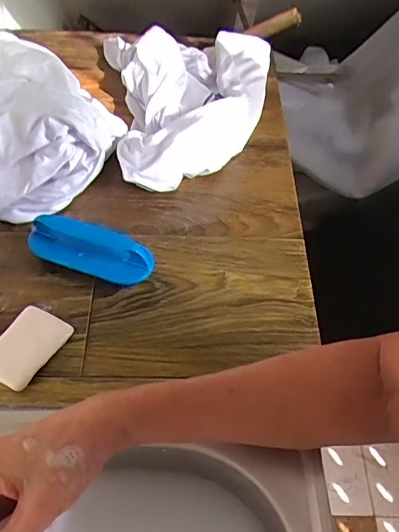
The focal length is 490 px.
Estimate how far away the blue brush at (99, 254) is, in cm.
48.2
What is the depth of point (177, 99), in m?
0.615
